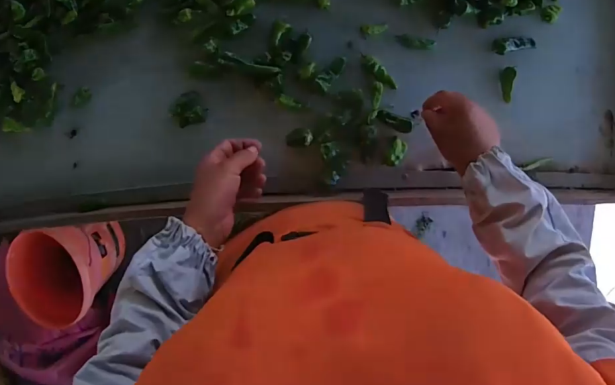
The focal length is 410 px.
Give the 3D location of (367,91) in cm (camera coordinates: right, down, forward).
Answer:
(8.0, -14.1, 54.7)

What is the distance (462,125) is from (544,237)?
15.9 cm

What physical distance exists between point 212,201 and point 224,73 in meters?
0.203

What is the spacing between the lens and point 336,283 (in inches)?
9.98

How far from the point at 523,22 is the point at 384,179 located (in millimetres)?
339

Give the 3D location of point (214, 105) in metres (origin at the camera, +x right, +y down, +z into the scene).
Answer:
(-0.130, -0.123, 0.551)

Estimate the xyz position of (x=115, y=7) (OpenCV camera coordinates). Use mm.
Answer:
(-292, -288, 521)

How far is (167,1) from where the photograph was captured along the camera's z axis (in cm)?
52.4

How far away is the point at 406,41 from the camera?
1.784 feet

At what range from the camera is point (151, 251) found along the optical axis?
1.335 feet

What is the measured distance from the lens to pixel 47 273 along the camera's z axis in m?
0.885

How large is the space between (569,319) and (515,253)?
8.5 centimetres

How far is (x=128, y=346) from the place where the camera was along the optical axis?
33.1 cm

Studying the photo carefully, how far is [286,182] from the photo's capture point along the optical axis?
0.565 m

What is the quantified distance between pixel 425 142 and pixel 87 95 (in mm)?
512

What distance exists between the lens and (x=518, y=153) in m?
0.575

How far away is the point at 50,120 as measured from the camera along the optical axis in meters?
0.548
